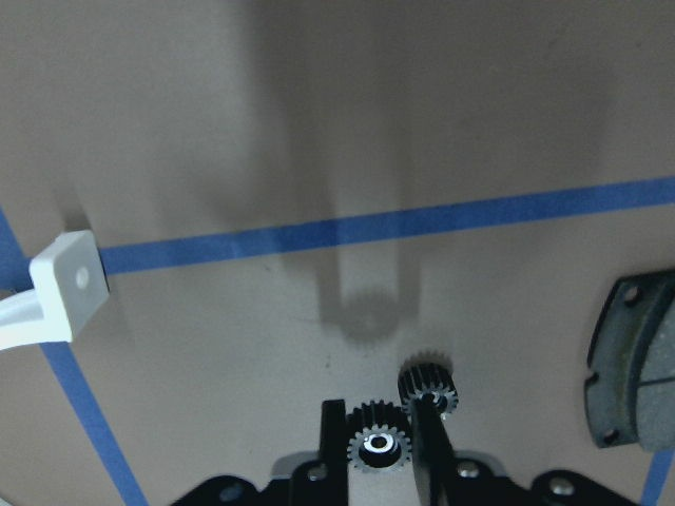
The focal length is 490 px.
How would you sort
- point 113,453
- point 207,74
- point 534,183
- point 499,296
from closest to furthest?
point 207,74, point 534,183, point 499,296, point 113,453

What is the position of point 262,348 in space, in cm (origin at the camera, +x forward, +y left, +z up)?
(17.9, 2.9, -3.4)

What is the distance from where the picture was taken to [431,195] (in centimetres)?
15.4

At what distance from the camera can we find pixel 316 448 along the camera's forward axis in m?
0.208

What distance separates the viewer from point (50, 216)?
0.149 m

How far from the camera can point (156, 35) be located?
0.416 ft

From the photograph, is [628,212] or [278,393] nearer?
[628,212]

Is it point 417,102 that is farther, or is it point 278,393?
point 278,393

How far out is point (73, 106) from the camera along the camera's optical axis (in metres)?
0.134

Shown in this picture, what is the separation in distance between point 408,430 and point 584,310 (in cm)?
8.7

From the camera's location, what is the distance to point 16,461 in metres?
0.200

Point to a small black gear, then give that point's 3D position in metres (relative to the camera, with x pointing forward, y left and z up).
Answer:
(377, 444), at (0.128, -0.010, -0.050)

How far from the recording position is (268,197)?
15.1 centimetres

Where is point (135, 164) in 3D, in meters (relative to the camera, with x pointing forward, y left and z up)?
(0.143, 0.060, 0.026)

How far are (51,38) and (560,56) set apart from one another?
13.6cm

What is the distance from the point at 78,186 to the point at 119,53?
0.042 meters

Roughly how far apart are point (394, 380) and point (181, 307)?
8.5 cm

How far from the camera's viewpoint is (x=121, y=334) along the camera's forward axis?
172 millimetres
